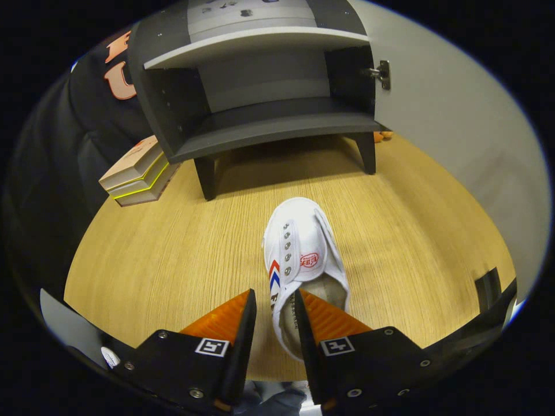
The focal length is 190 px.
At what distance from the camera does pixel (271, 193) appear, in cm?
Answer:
Approx. 30.5 cm
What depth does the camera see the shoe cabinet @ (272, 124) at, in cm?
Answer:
Approx. 25.6 cm
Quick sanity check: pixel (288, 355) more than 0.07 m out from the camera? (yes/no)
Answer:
Yes
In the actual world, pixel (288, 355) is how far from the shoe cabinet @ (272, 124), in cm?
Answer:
Approx. 33.3 cm
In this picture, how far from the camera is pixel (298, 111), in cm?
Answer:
Approx. 29.9 cm
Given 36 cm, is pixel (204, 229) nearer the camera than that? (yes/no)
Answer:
Yes
